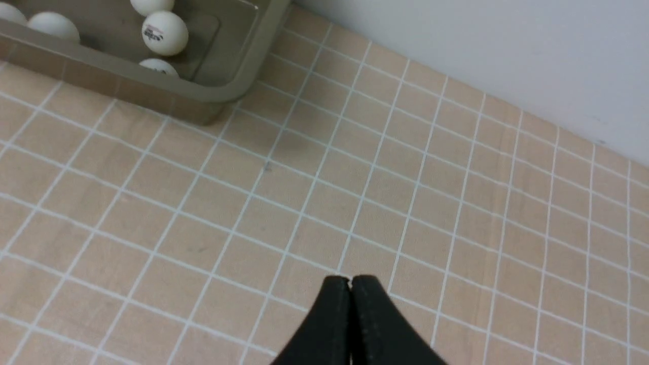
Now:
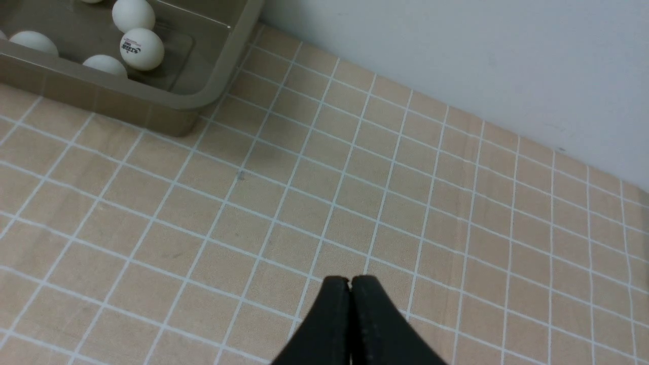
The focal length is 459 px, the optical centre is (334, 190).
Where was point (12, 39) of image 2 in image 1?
[31, 24]
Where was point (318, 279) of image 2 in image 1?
[346, 276]
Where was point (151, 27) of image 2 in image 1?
[172, 7]
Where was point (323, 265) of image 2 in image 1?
[351, 261]
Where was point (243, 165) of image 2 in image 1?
[270, 156]
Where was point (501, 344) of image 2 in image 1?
[533, 346]
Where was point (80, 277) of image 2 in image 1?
[104, 270]
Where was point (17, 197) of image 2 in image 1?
[39, 187]
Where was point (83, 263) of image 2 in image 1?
[107, 256]
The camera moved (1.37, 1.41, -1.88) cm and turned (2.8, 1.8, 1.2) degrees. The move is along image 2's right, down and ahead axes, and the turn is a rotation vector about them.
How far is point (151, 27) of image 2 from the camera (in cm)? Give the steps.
Match in image 1: (172, 7)
Lens distortion: small
Corrected for the turn = (172, 7) rotated by (-2.8, -1.8, -1.2) degrees = (155, 34)
Shift in y = 34 - 27 = 7 px, too small to triangulate
Estimated depth ≈ 47.7 cm
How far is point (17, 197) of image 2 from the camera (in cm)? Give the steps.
Match in image 1: (39, 187)
Lens distortion: small
Corrected for the turn = (39, 187) rotated by (-2.8, -1.8, -1.2) degrees = (18, 216)
Shift in y = 216 - 197 = 19 px
Pixels from centre = 216 - 190 = 26 px
Depth = (focal length · move down - pixels from centre · move ahead) / shift = (459 · 1.41 - 26 · (-1.88)) / 19 = (647.19 - (-48.88)) / 19 = 696.07 / 19 = 36.6 cm
